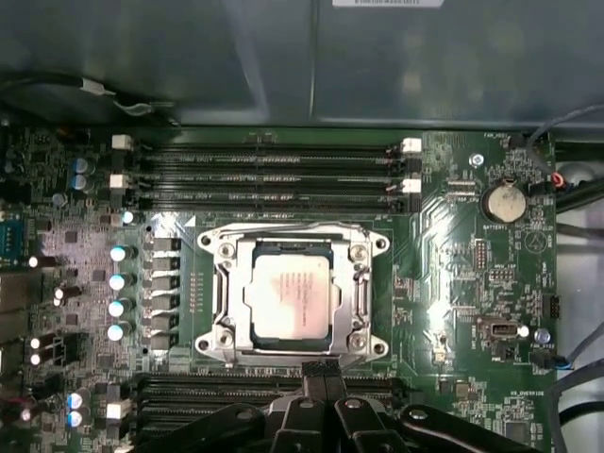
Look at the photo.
Of the spot at 249,142 and the spot at 88,94, the one nearer the lens is the spot at 88,94.
The Euclidean distance from the spot at 249,142 to the spot at 533,212 measures 16.0 cm.
Of the spot at 41,79 and the spot at 533,212, the one in front from the camera's view is the spot at 41,79.
Comparing the spot at 309,133 with the spot at 441,86, the object at greater depth is the spot at 309,133.
The actual distance between the spot at 441,86 and the spot at 425,192 is close to 6.3 cm.
The spot at 425,192 lies at roughly 20.3 cm from the camera.
Straight-line distance, the spot at 41,79 to the spot at 309,133: 12.2 cm.
